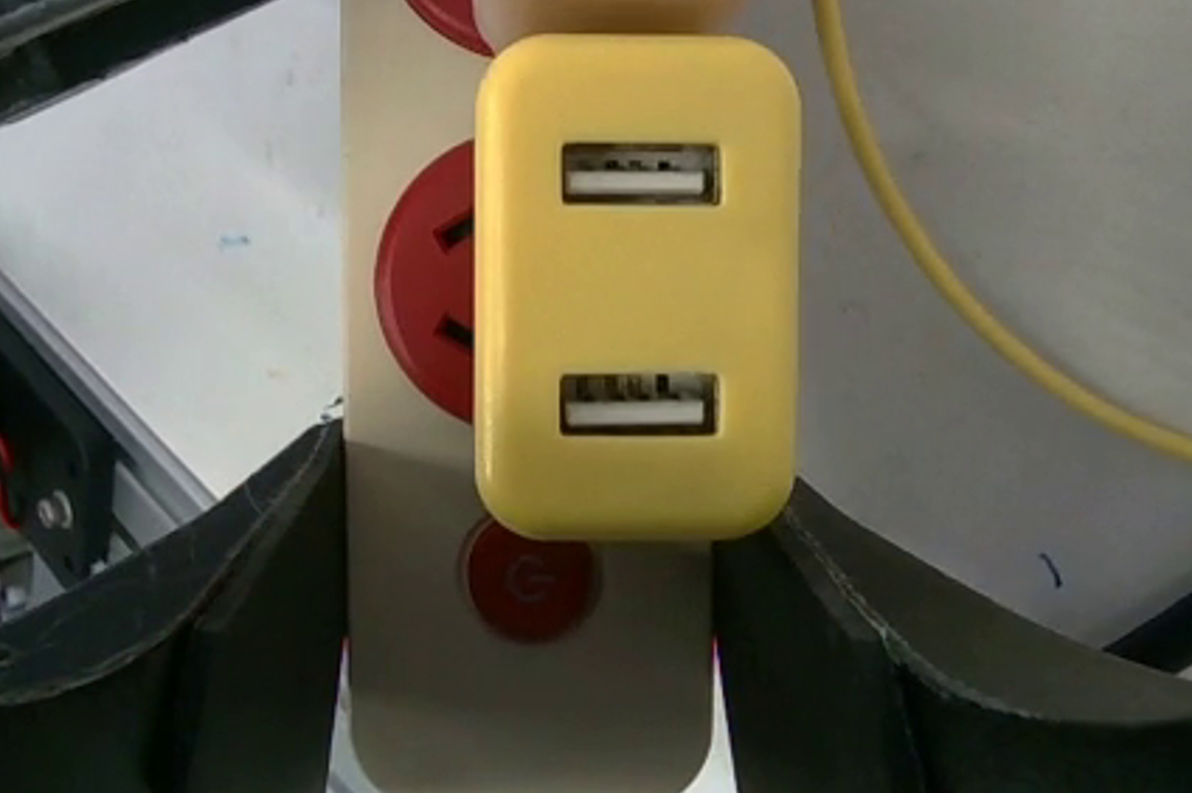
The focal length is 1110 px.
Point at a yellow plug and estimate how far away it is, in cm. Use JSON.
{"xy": [636, 156], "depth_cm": 9.7}
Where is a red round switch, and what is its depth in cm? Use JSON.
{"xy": [529, 586], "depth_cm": 13.1}
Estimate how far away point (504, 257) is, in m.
0.10
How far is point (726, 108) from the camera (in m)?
0.10
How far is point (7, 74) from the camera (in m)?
0.17
